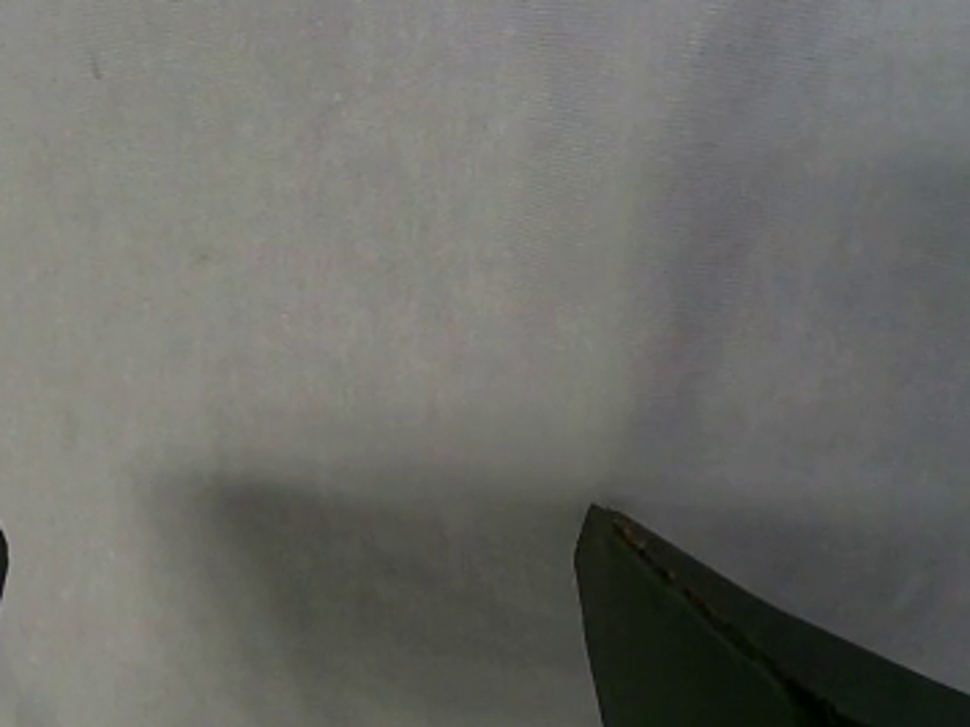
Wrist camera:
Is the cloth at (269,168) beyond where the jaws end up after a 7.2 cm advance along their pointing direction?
No.

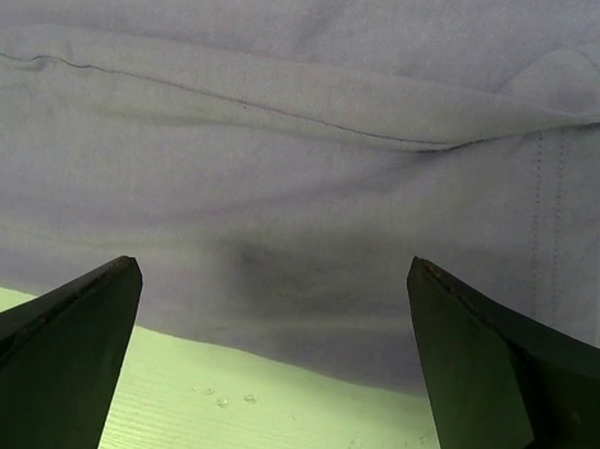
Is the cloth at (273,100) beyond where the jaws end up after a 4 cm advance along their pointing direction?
Yes.

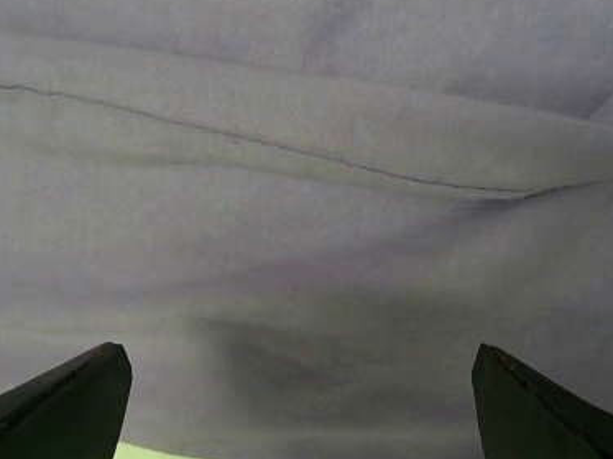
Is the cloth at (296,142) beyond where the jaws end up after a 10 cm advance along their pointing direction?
No.

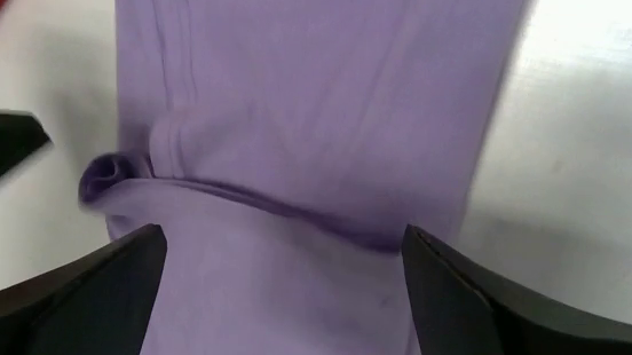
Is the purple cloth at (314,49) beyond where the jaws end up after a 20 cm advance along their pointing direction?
No.

